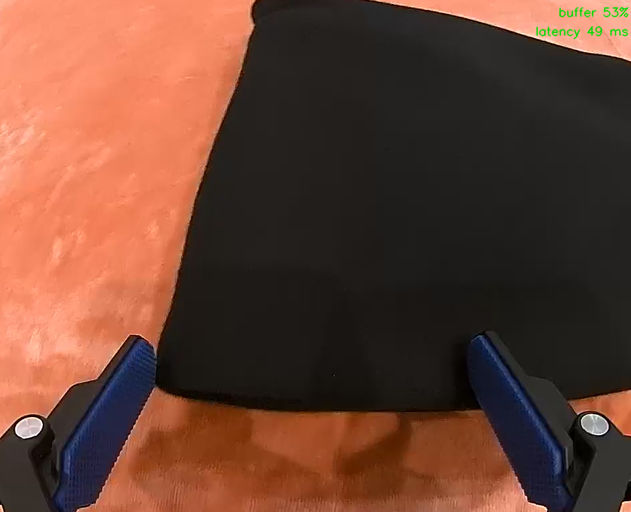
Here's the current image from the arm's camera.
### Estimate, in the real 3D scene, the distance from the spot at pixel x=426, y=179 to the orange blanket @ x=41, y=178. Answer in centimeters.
19.8

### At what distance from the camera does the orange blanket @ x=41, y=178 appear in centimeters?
19.0

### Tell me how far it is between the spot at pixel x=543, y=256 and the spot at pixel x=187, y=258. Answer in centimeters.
14.0

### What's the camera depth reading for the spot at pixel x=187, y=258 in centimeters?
15.3

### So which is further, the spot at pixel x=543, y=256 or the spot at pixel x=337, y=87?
spot at pixel x=337, y=87

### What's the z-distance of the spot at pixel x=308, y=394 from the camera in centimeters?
13.0

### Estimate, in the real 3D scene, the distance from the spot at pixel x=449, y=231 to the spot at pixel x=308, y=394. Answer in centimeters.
8.1

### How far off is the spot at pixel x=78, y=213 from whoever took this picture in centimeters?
17.7

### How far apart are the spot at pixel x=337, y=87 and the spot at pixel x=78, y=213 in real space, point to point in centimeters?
14.2

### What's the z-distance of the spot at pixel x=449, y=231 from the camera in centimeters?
15.5

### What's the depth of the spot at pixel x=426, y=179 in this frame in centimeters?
16.6

